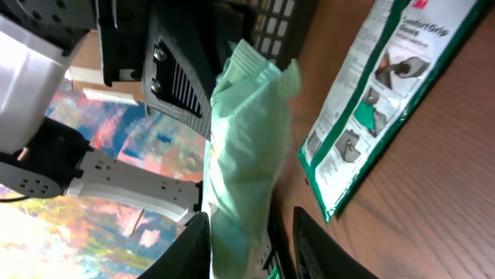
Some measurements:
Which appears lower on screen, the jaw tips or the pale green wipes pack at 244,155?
The jaw tips.
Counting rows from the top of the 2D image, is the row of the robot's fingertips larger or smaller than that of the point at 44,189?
Larger.
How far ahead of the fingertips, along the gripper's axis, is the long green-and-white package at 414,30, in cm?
17.8 centimeters.
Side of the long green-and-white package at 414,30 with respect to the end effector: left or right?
Right.
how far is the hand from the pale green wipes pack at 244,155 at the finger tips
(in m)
0.036 meters.
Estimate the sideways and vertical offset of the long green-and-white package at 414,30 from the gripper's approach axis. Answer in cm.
Right 15.5 centimeters / up 6.6 centimeters.
